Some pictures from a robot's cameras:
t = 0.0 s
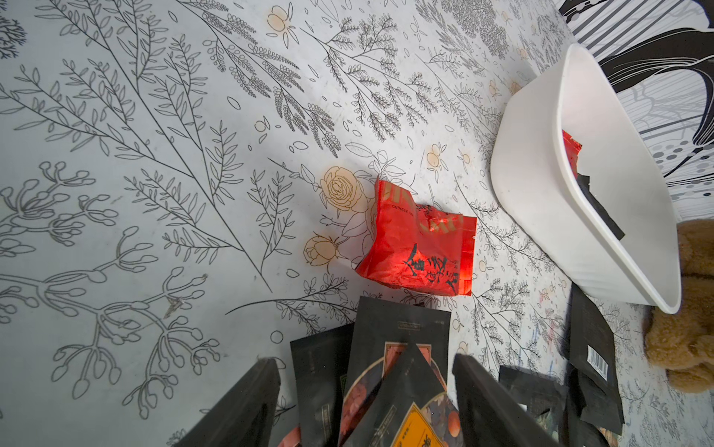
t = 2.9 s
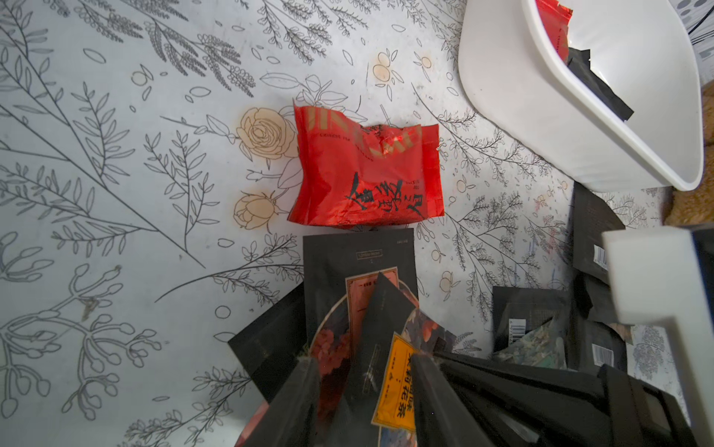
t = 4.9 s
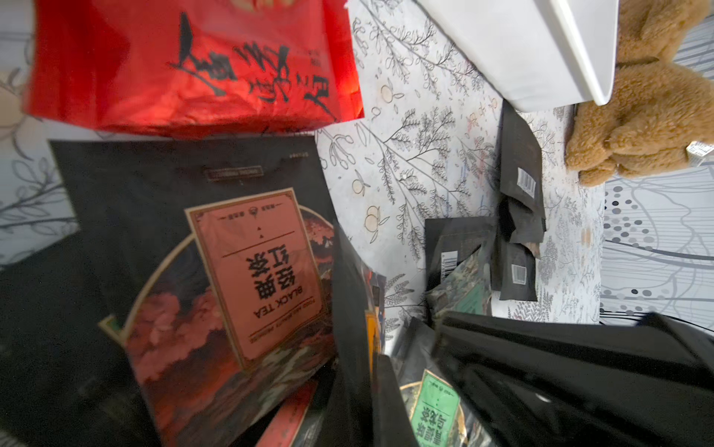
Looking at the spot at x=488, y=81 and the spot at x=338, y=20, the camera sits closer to the spot at x=338, y=20.
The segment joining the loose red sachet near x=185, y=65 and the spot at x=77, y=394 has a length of 8 cm.
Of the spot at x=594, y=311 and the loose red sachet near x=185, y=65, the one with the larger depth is the spot at x=594, y=311.
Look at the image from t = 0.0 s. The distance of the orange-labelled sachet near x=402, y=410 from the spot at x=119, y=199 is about 16 cm.
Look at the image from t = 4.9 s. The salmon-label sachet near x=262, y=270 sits 9 cm from the camera.
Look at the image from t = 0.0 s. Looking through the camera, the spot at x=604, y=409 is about 25 cm away.
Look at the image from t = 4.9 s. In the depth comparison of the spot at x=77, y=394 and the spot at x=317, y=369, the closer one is the spot at x=77, y=394.
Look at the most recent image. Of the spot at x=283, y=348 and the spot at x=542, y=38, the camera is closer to the spot at x=283, y=348.
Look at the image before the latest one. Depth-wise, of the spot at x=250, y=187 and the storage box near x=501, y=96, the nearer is the spot at x=250, y=187.
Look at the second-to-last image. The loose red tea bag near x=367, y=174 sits 13 cm from the camera.
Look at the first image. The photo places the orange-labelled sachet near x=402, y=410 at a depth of 13 cm.
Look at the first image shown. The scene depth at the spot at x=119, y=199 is 11 cm.
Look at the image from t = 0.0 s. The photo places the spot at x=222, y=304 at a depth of 12 cm.
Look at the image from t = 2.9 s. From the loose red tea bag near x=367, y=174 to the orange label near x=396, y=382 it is 10 cm.
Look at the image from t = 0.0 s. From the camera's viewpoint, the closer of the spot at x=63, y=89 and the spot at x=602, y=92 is the spot at x=63, y=89.
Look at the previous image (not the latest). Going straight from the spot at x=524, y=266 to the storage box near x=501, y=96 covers 13 cm.
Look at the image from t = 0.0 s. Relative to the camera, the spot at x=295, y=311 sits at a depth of 14 cm.
